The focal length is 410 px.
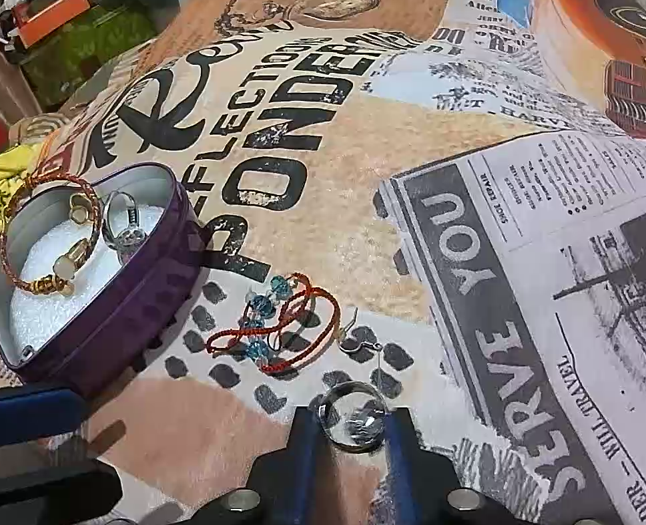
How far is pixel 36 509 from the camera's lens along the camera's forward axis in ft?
0.213

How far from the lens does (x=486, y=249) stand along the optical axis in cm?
14.7

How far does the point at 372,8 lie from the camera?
45.6cm

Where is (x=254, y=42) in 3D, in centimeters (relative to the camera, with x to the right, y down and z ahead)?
(-5.5, -17.4, 28.8)

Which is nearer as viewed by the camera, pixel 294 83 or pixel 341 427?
pixel 341 427

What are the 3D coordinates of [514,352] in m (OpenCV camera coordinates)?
(0.064, 0.029, 0.126)

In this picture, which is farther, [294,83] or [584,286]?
[294,83]

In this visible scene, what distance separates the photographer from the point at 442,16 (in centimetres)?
42.0

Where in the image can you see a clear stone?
[355,415]

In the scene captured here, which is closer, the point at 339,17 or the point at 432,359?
the point at 432,359

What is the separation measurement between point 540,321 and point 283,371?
9.1cm

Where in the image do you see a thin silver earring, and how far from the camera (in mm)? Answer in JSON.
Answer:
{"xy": [353, 345], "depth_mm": 137}

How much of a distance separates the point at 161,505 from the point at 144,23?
1877 millimetres

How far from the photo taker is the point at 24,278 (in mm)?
150

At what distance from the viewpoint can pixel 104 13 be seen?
4.046 ft

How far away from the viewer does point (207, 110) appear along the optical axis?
22.6 cm

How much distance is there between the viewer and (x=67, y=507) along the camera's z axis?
0.073 m

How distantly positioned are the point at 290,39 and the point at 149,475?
0.292 metres

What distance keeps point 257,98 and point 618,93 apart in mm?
333
